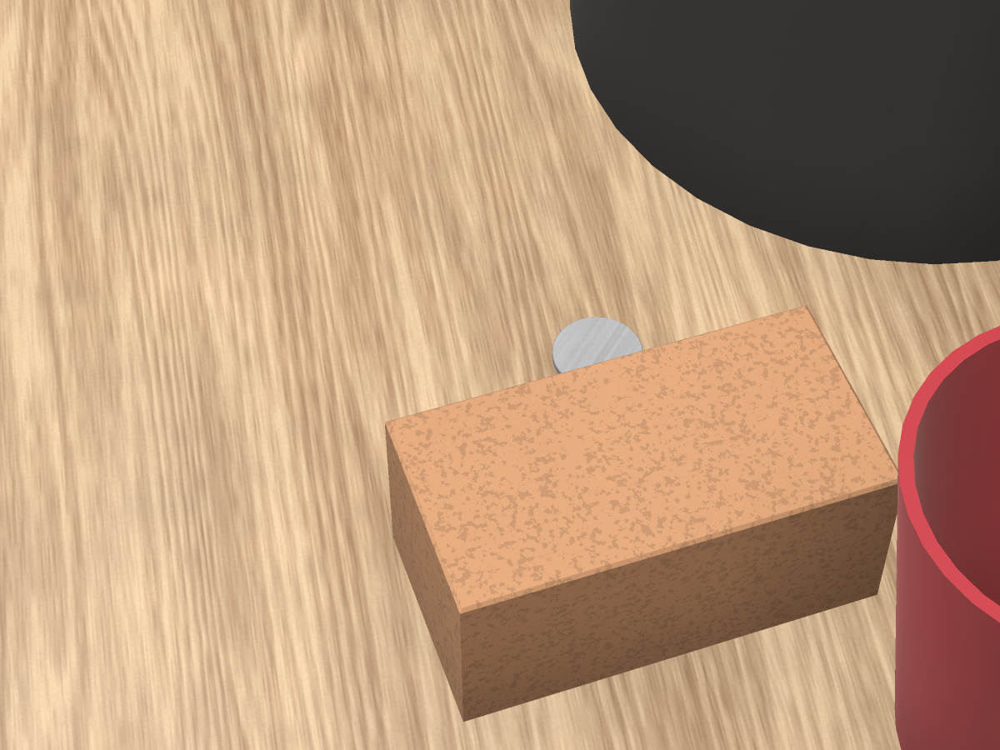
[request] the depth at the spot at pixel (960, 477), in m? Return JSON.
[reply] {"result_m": 0.484}
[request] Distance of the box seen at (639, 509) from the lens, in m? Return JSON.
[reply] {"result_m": 0.493}
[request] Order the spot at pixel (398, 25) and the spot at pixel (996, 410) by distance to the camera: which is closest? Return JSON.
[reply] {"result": "spot at pixel (996, 410)"}
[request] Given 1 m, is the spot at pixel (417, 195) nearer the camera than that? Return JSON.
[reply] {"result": true}
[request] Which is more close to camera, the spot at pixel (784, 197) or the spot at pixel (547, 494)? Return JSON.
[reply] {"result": "spot at pixel (547, 494)"}
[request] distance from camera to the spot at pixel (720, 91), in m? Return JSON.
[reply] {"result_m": 0.577}
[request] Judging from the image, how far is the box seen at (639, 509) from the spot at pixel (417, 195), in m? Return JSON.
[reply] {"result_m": 0.155}
